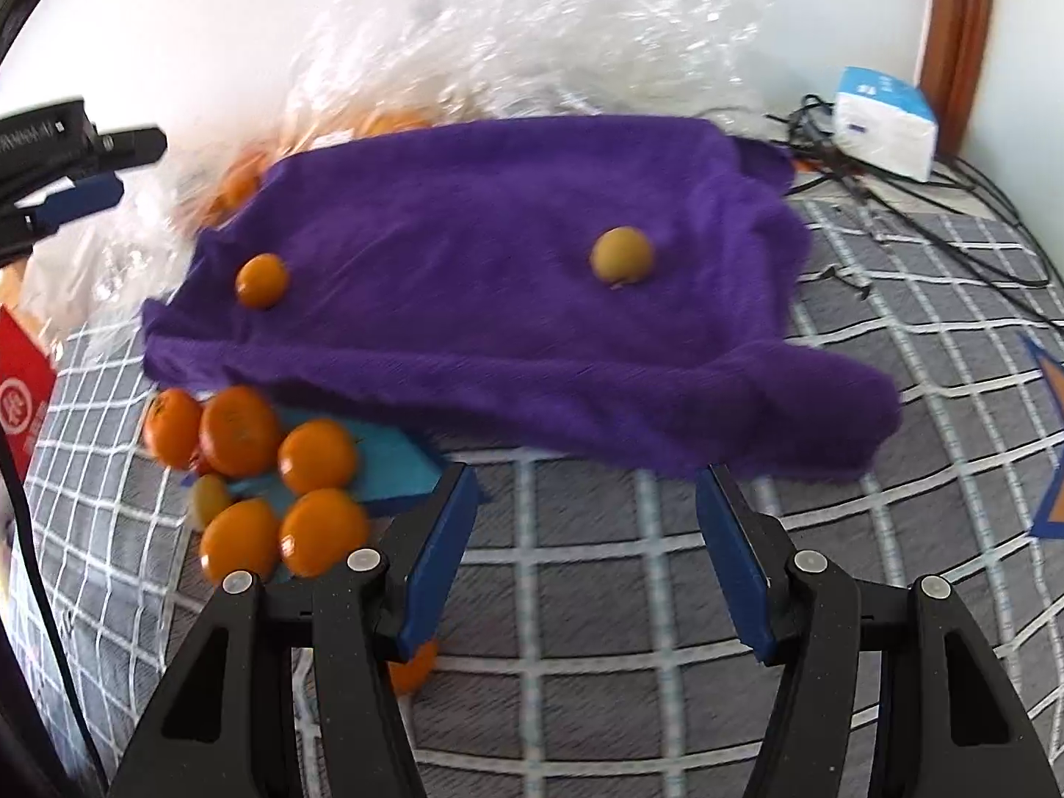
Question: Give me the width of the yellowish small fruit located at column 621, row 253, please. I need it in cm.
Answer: 3.0cm

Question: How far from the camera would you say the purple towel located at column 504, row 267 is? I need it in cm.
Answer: 22.3cm

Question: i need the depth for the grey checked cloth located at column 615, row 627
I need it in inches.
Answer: 4.9in

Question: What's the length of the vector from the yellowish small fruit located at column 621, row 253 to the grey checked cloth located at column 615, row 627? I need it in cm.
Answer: 15.0cm

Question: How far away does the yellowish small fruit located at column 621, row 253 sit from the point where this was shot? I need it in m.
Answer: 0.197m

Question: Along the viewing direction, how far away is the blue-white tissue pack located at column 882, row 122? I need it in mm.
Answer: 264mm

